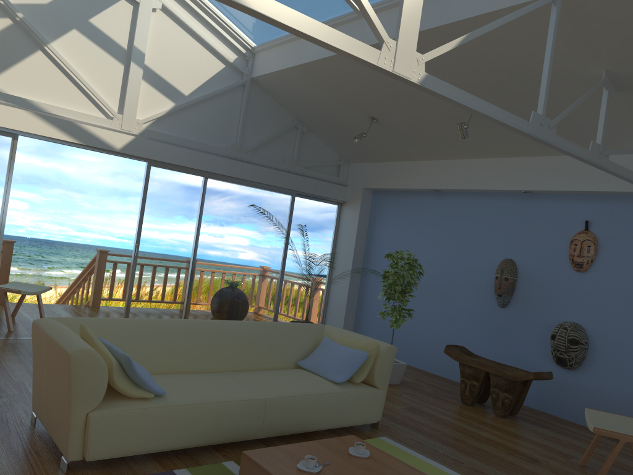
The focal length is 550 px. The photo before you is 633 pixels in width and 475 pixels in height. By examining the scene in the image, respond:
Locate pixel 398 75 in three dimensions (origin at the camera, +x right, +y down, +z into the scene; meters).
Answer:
(0.41, -0.81, 2.75)

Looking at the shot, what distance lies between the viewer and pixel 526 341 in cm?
570

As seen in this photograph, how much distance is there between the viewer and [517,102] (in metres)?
4.97

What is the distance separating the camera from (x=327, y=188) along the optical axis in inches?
299

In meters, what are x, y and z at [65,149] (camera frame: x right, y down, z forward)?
(-5.31, -1.87, 11.61)

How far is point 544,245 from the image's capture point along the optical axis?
18.6 feet

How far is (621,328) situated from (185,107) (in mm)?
5057

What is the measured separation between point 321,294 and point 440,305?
189 cm

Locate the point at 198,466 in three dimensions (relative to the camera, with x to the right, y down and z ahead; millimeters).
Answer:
(-669, 1292, 3100)

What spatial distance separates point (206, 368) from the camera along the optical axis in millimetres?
3881

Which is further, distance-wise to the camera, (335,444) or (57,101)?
(57,101)

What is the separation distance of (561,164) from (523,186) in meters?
0.44

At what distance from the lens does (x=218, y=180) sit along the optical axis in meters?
6.62

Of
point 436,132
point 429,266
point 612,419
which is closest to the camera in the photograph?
point 612,419

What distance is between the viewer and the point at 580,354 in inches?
204

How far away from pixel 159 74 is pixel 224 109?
0.88 metres

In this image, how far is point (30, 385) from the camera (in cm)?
407

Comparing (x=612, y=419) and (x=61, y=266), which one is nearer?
(x=612, y=419)

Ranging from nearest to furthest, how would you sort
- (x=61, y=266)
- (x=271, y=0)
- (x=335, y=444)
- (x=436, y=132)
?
(x=271, y=0) < (x=335, y=444) < (x=436, y=132) < (x=61, y=266)

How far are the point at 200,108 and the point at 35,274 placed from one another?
23.4 ft

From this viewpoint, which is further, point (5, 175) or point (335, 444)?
point (5, 175)

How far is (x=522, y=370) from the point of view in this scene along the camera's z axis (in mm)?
5167

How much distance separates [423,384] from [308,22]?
14.8 feet
